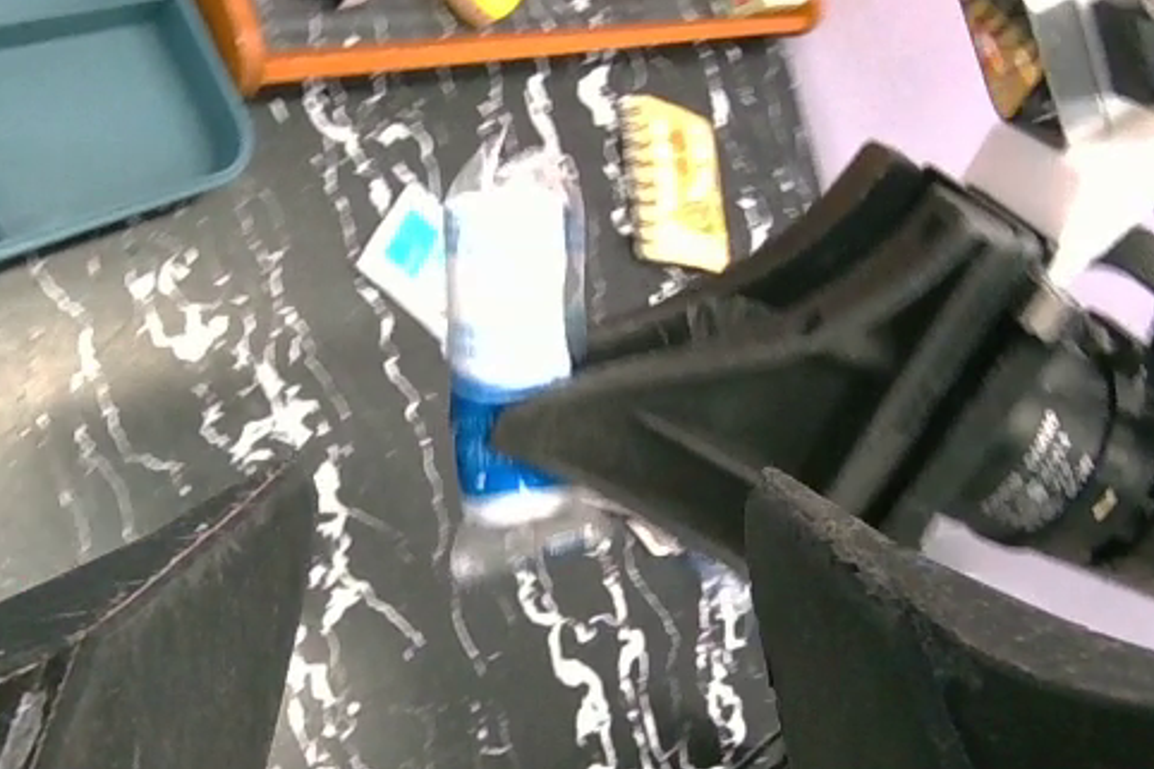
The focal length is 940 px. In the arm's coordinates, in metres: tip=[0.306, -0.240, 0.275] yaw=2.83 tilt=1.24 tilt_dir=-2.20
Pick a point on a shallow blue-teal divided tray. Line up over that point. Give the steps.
Shallow blue-teal divided tray: at (8, 82)
Spot straight below the gripper: (48, 551)
Gap right in the image: about -0.038 m
Gap up in the image: about 0.173 m
Image right, in the arm's axes = (cos(yaw), sin(yaw)) = (cos(2.83), sin(2.83)) = (-0.952, 0.307)
Image up, in the arm's axes = (-sin(yaw), cos(yaw)) = (-0.307, -0.952)
Move = gap right * image right + gap up * image up = -0.038 * (-0.952, 0.307) + 0.173 * (-0.307, -0.952) = (-0.017, -0.176) m
Target = tip + move = (0.306, -0.240) + (-0.017, -0.176) = (0.289, -0.416) m
Length of the move = sqrt((-0.017)^2 + (-0.176)^2) = 0.177 m
Already lined up (within 0.02 m)? 0.177 >= 0.02, so no
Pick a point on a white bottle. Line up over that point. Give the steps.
White bottle: at (513, 209)
Spot straight below the gripper: (48, 551)
Gap right in the image: about 0.031 m
Gap up in the image: about 0.071 m
Image right, in the arm's axes = (cos(yaw), sin(yaw)) = (cos(2.83), sin(2.83)) = (-0.952, 0.307)
Image up, in the arm's axes = (-sin(yaw), cos(yaw)) = (-0.307, -0.952)
Move = gap right * image right + gap up * image up = 0.031 * (-0.952, 0.307) + 0.071 * (-0.307, -0.952) = (-0.051, -0.058) m
Target = tip + move = (0.306, -0.240) + (-0.051, -0.058) = (0.255, -0.298) m
Length of the move = sqrt((-0.051)^2 + (-0.058)^2) = 0.077 m
Already lined up (within 0.02 m)? 0.077 >= 0.02, so no
